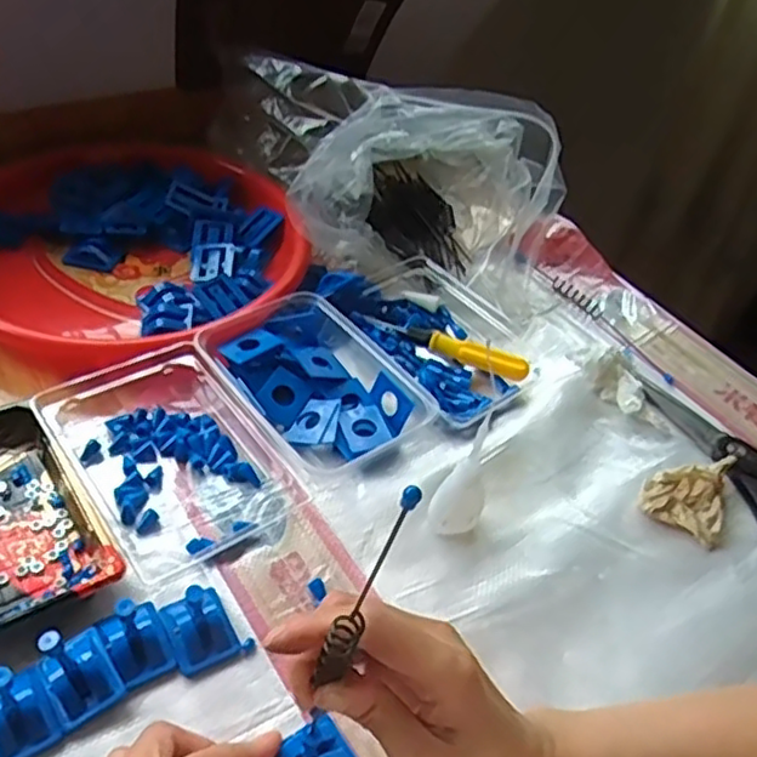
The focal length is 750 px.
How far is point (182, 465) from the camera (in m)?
0.484
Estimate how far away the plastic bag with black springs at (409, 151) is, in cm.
68.4
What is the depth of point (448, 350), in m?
0.600
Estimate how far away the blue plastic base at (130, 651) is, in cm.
39.9
